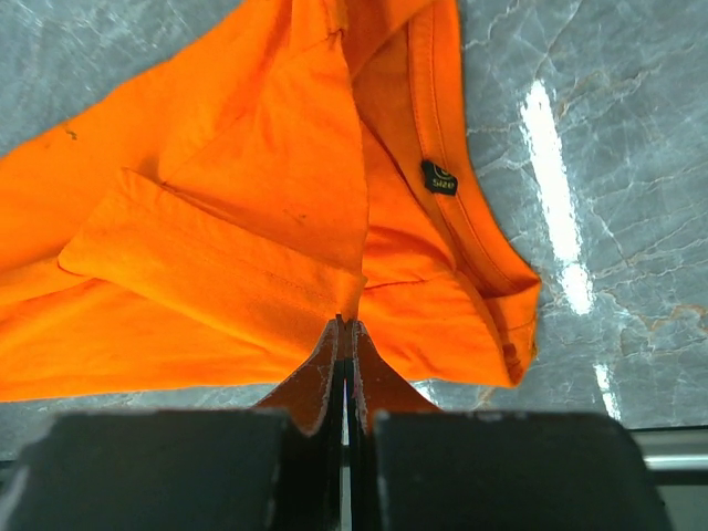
Q1. How far is the surface at (195,352) from where the picture was taken?
A1. 321 mm

Q2. Give me the direct distance from the surface at (559,409) to the surface at (429,64).
A2. 208 mm

Q3. checking depth order, the surface at (664,149) or the surface at (145,194) nearer the camera?
A3. the surface at (664,149)

